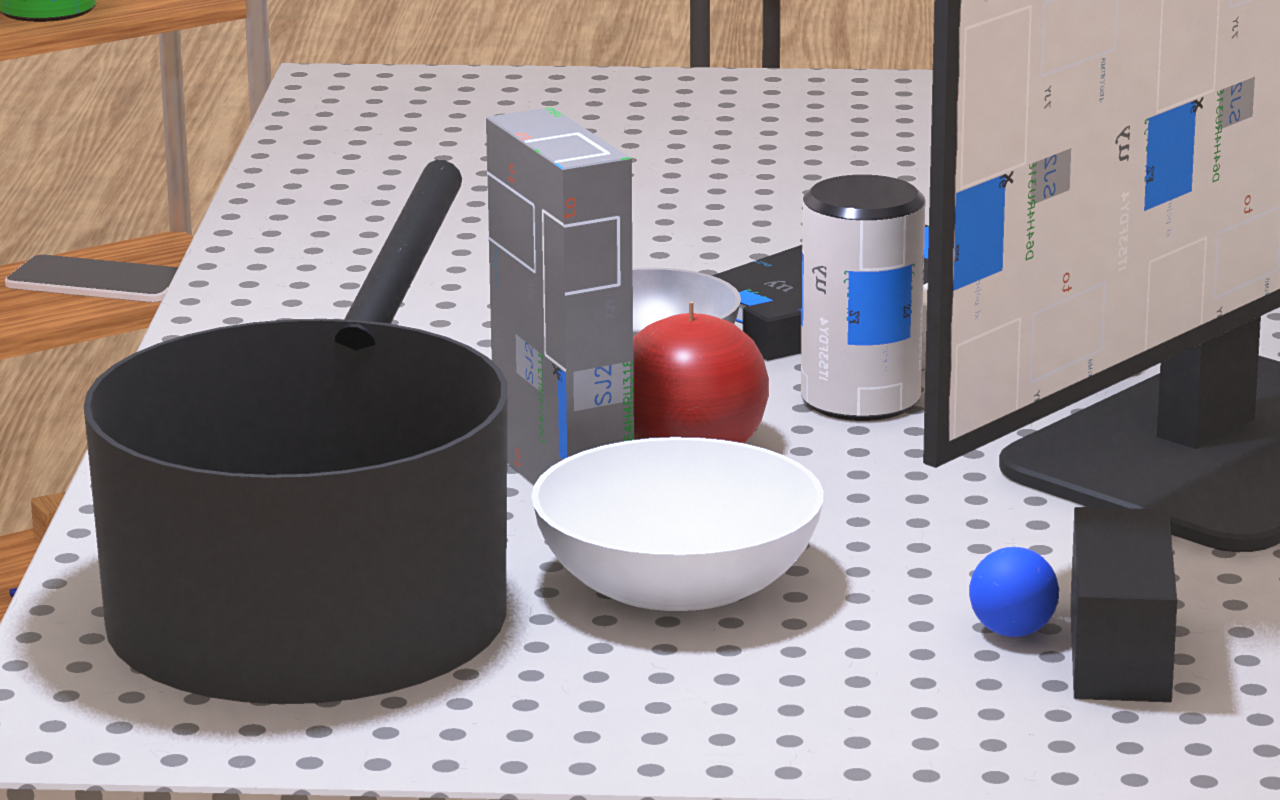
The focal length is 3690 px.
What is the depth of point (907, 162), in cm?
242.2
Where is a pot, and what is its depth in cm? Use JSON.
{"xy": [314, 543], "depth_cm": 166.8}
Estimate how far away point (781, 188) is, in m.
2.374
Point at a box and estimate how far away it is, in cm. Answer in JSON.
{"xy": [1123, 605], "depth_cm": 167.8}
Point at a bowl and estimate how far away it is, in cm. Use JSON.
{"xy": [677, 516], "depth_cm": 185.9}
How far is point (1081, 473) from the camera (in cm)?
191.7
